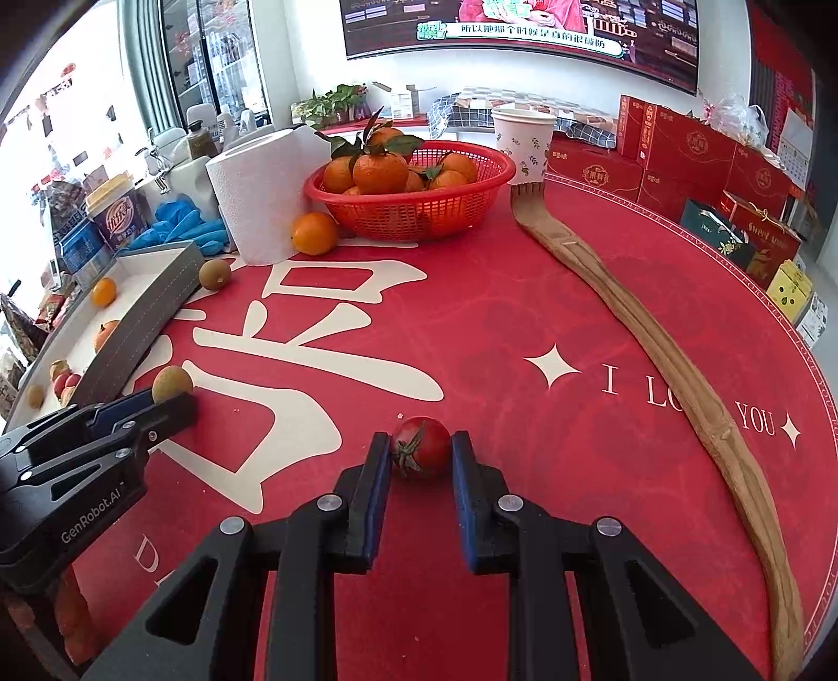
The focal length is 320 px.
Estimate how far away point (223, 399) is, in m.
0.15
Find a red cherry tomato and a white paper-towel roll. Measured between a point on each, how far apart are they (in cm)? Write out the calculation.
Red cherry tomato: pixel (420, 443), depth ≈ 10.5 cm
White paper-towel roll: pixel (257, 178), depth ≈ 18.3 cm
Gap across the image ≈ 19.6 cm
Depth gap = 18.3 - 10.5 = 7.8 cm
Distance = sqrt(gap across the image^2 + depth gap^2) = sqrt(19.6^2 + 7.8^2) = 21.1 cm
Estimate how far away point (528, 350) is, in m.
0.16
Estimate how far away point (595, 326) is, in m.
0.17
